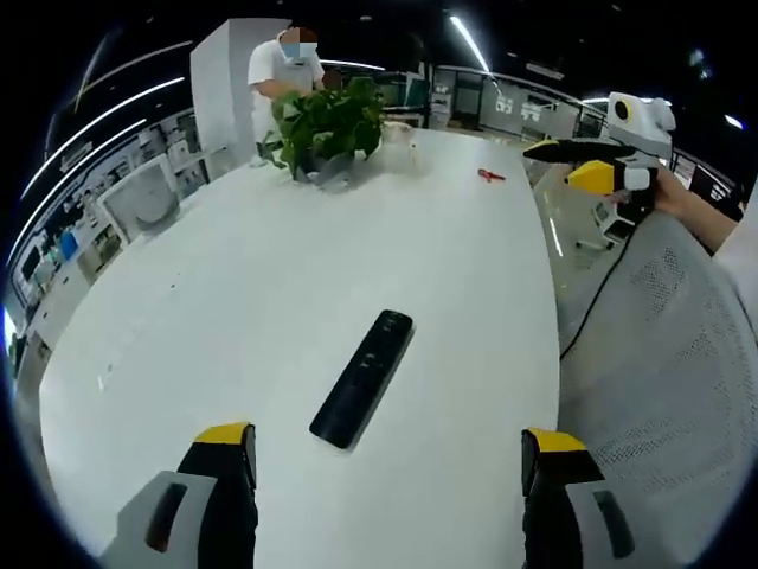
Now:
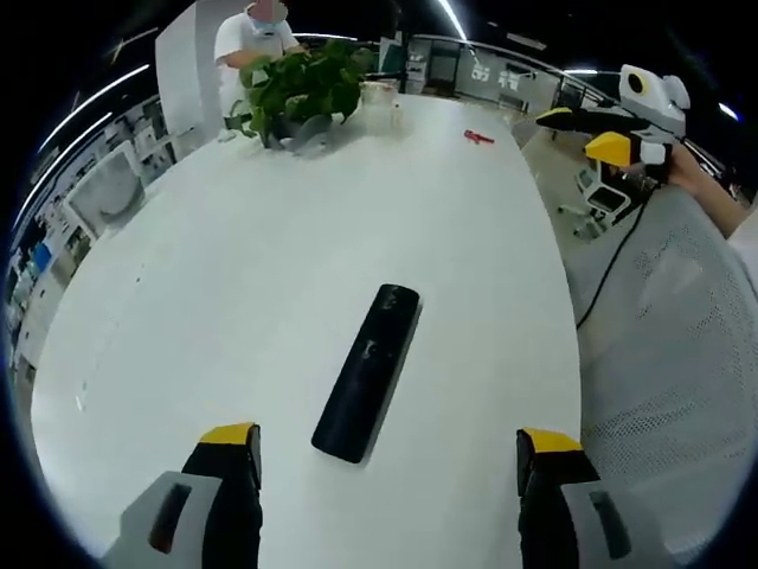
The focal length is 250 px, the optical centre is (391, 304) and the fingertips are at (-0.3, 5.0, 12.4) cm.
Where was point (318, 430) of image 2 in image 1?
[315, 420]
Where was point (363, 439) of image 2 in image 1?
[352, 430]
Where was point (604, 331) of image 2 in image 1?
[593, 362]
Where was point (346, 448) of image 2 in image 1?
[337, 436]
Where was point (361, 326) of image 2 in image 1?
[361, 342]
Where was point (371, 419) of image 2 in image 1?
[361, 414]
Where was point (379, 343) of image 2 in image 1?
[376, 356]
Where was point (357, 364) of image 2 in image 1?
[354, 372]
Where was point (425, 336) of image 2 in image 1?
[415, 354]
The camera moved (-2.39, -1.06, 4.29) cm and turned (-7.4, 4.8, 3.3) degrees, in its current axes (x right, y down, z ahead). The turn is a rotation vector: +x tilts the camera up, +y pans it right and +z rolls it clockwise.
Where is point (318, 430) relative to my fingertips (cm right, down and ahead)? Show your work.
In image 1: (315, 420)
Lens distortion: large, but it has little effect on this depth
Without the rotation = (315, 420) rotated by (7.4, -4.8, -3.3) degrees = (302, 390)
Shift in y = 390 - 430 = -40 px
Pixels from centre = 390 - 304 = 86 px
Depth = (focal length * move down - pixels from centre * move ahead) / shift = (250 * (-1.06) - 86 * 4.29) / (-40) = (-265 - 368.94) / (-40) = -633.94 / (-40) = 15.8 cm
Right of the camera ≈ -5.3 cm
Down from the camera ≈ 9.0 cm
Offset = (right, down, depth) - fingertips = (-5.3, 9.0, 15.8) - (-0.3, 5.0, 12.4) = (-5.0, 4.0, 3.4) cm
Between the fingers? no
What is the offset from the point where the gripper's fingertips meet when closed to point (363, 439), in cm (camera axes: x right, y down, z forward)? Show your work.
In image 1: (352, 430)
Lens distortion: large, but it has little effect on this depth
Without the rotation = (352, 430) rotated by (7.4, -4.8, -3.3) degrees = (339, 396)
Shift in y = 396 - 439 = -43 px
Pixels from centre = 396 - 304 = 92 px
Depth = (focal length * move down - pixels from centre * move ahead) / shift = (250 * (-1.06) - 92 * 4.29) / (-43) = (-265 - 394.68) / (-43) = -659.68 / (-43) = 15.3 cm
Right of the camera ≈ -2.0 cm
Down from the camera ≈ 9.2 cm
Offset = (right, down, depth) - fingertips = (-2.0, 9.2, 15.3) - (-0.3, 5.0, 12.4) = (-1.7, 4.2, 2.9) cm
Between the fingers? no
